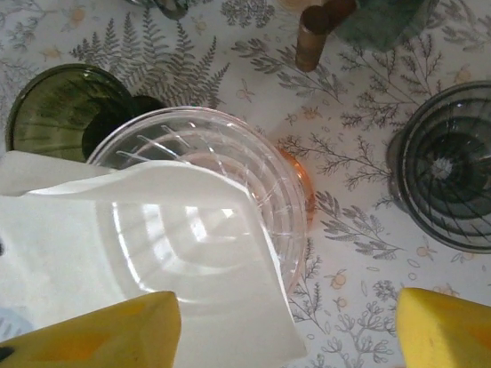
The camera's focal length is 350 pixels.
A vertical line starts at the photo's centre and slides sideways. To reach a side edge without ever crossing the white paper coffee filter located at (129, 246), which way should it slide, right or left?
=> Right
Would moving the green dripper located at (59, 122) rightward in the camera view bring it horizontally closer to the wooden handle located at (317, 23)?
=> Yes
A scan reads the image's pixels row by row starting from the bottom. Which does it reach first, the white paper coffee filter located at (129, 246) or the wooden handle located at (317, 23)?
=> The white paper coffee filter
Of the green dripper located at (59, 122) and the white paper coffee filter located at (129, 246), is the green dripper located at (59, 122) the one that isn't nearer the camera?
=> Yes
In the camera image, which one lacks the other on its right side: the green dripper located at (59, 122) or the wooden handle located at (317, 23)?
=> The wooden handle
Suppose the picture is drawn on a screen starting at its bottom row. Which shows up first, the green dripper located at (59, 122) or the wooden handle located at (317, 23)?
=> The green dripper
